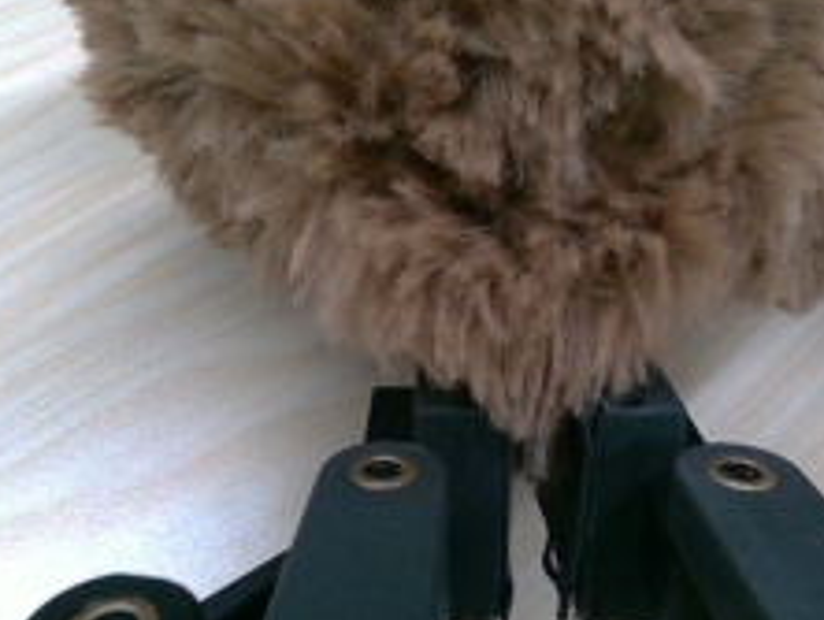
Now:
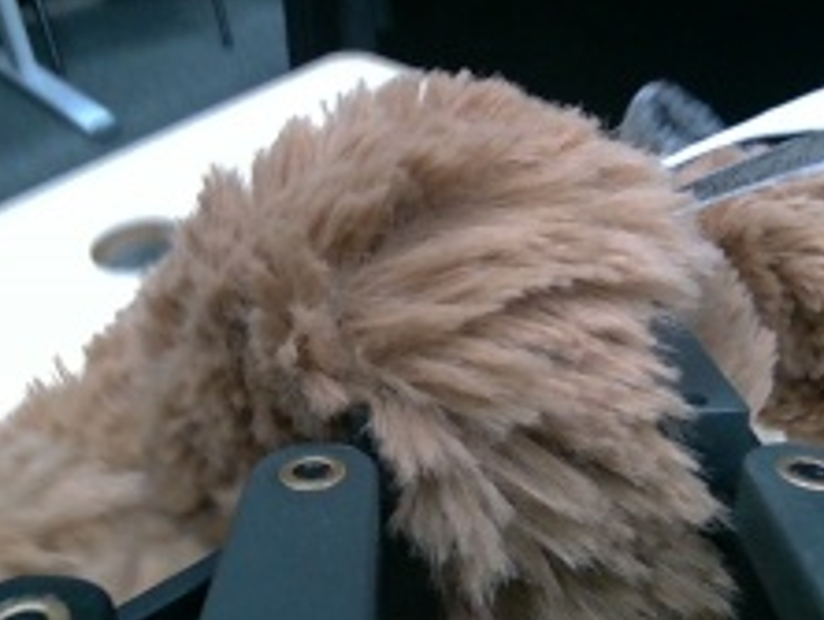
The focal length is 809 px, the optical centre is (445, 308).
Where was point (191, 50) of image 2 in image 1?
out of view
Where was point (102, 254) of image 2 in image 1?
out of view
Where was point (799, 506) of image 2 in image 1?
on the gripper
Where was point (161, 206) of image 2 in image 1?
out of view
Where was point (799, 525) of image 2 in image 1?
on the gripper
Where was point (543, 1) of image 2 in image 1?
out of view
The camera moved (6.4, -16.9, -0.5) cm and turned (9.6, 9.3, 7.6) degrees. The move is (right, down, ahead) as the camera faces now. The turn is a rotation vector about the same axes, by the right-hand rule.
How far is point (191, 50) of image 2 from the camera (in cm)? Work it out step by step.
In image 1: out of view, so can't triangulate
Depth ≈ 216.4 cm
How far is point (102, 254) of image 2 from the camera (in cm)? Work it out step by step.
In image 1: out of view, so can't triangulate
Depth ≈ 41.6 cm
